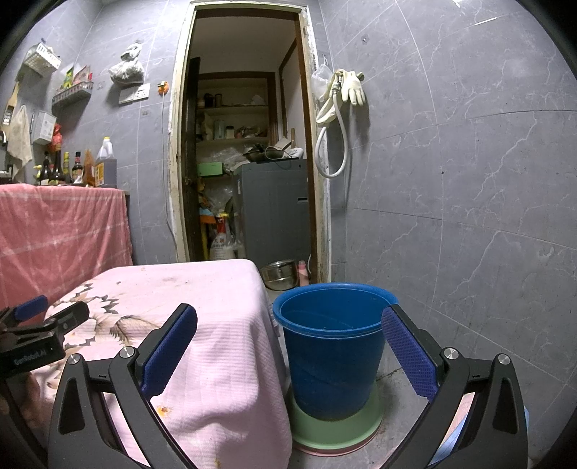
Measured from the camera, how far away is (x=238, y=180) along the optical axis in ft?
4.66

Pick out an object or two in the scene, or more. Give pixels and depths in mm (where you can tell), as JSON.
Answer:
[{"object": "green basin", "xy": [335, 429]}, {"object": "doorway", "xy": [249, 162]}, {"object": "grey appliance", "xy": [273, 209], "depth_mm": 1410}, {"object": "blue bucket", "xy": [332, 356], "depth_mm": 337}, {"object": "metal bowl", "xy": [279, 274], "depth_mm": 1249}]

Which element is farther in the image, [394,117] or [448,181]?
[394,117]

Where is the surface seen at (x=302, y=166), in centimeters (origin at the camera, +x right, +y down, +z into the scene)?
(10.6, -49.9, 143.2)

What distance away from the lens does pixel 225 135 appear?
2.06m

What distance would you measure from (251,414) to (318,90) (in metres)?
1.20

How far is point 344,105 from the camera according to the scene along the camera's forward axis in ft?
3.09

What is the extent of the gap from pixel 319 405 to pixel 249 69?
272.9 centimetres

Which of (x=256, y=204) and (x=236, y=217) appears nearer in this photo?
(x=256, y=204)

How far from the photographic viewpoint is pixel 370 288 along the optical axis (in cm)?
51.7

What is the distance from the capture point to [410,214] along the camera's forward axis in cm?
68.5

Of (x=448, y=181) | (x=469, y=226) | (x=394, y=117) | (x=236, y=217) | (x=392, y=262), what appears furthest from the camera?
(x=236, y=217)

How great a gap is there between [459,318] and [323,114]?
98.0 cm

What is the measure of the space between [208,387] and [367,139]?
986mm

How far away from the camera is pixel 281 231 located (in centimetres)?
144.8

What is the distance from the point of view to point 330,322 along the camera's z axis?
568mm

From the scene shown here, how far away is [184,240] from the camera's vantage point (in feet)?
3.17

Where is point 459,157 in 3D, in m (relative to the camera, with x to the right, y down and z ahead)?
(0.481, -0.231, 0.444)
